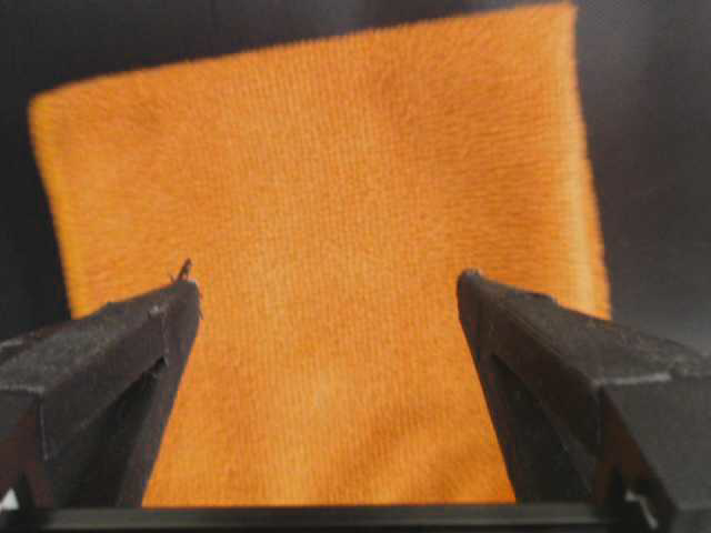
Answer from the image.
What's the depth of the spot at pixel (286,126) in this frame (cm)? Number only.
19.7
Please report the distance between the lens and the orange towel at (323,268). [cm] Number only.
20.2
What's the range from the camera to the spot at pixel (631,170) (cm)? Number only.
20.1
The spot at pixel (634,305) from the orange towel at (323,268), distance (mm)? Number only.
92
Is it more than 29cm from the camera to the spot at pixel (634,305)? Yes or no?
No
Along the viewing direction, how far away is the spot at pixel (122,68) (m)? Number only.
0.204
